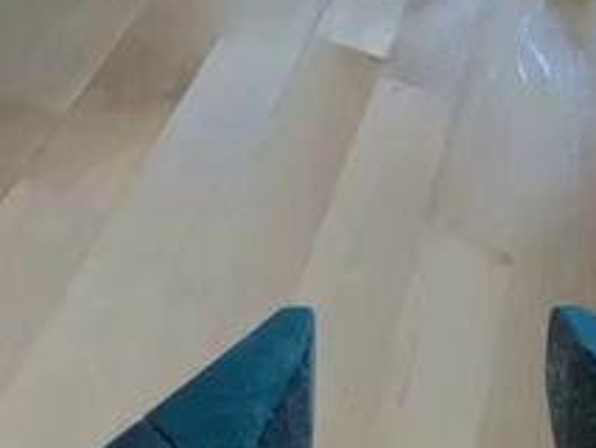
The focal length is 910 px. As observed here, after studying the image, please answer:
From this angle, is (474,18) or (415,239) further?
(474,18)

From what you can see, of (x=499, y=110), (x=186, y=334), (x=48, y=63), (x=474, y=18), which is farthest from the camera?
(x=474, y=18)

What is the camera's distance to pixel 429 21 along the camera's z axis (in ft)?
1.878

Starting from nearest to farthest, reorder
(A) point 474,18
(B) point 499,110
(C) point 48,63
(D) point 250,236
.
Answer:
(D) point 250,236 < (C) point 48,63 < (B) point 499,110 < (A) point 474,18

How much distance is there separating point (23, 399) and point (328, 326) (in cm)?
13.3

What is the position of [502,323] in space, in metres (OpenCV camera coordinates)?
(0.098, 0.047, 0.430)

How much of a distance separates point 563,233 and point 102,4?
0.293 metres

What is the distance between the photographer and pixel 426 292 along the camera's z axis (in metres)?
0.435

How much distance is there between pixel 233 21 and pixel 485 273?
216mm

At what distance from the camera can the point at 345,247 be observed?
445mm

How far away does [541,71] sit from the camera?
56.0 cm

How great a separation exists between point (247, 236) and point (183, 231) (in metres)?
0.031

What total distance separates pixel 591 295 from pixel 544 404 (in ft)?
0.242

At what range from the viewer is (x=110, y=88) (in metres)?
0.488

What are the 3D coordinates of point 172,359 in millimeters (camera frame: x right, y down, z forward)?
(-53, 57, 391)

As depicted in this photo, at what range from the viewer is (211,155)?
0.468 meters

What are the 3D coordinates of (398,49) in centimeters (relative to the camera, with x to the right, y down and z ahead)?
(6.2, -10.7, 55.0)

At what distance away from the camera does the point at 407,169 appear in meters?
0.486

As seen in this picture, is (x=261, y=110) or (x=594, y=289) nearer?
(x=594, y=289)

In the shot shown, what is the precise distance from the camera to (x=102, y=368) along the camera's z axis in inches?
15.10

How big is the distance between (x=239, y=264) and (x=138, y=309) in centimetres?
5.2

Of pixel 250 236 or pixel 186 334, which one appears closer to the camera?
pixel 186 334

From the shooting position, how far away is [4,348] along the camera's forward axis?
38.2cm
